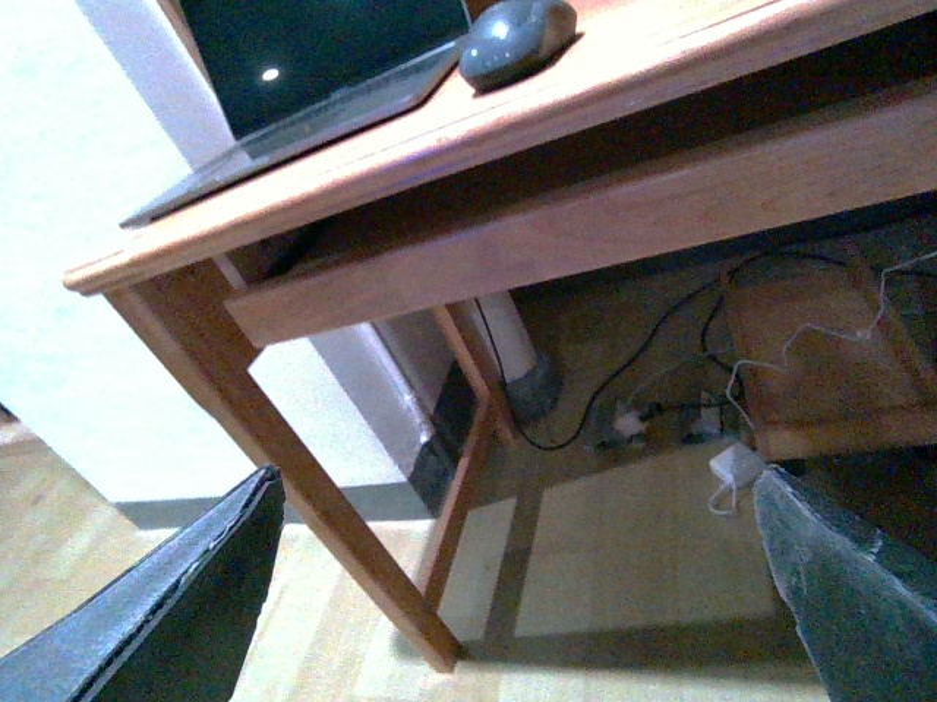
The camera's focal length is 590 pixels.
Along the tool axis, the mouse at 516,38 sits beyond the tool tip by 0.288 m.
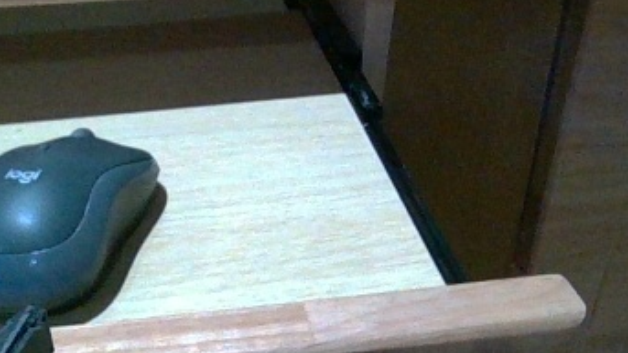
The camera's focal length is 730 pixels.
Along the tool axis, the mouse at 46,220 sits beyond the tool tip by 0.105 m.
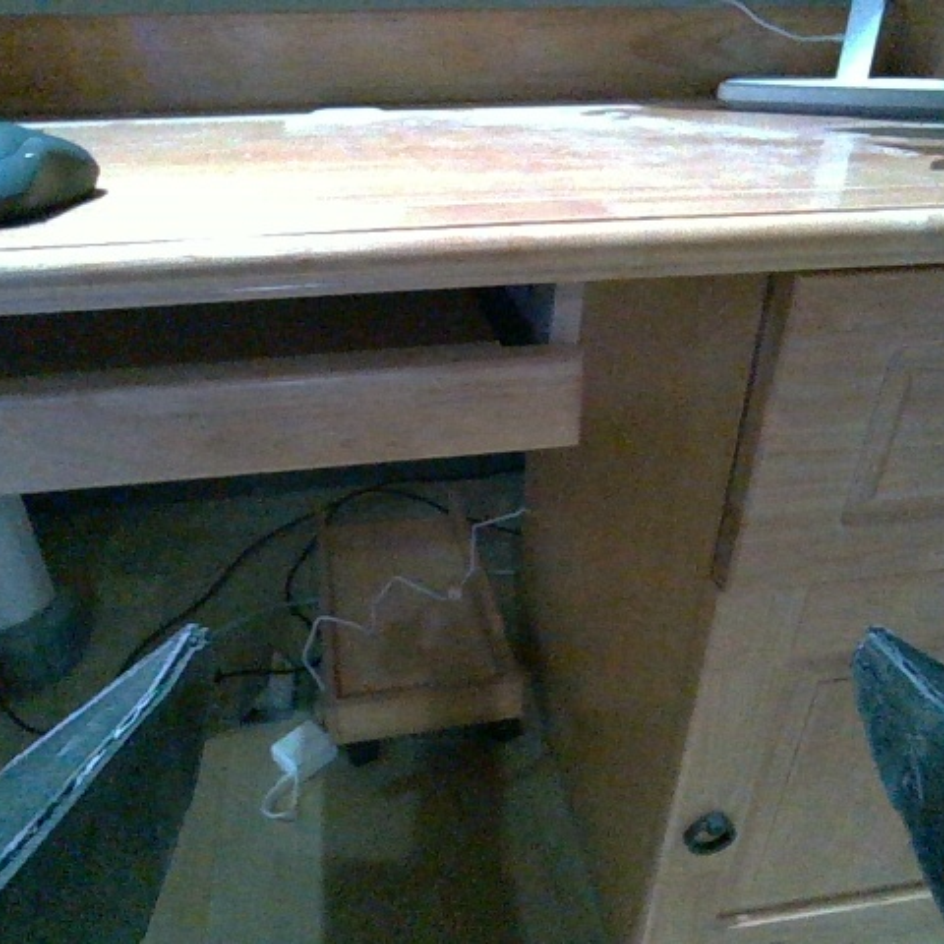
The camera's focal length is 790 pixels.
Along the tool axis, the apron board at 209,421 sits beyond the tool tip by 0.218 m.
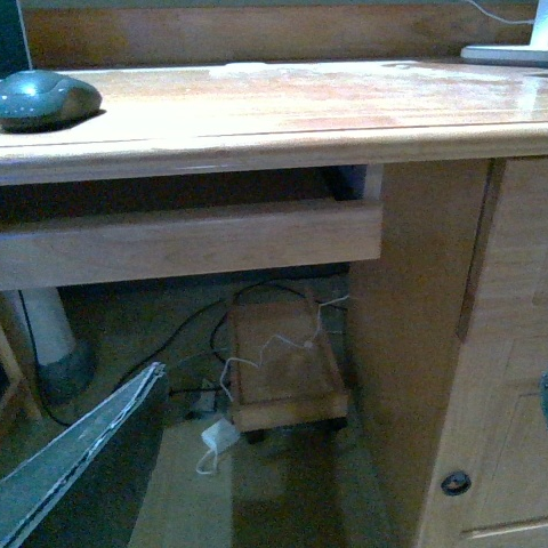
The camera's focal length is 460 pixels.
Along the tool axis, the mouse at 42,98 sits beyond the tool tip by 0.268 m.
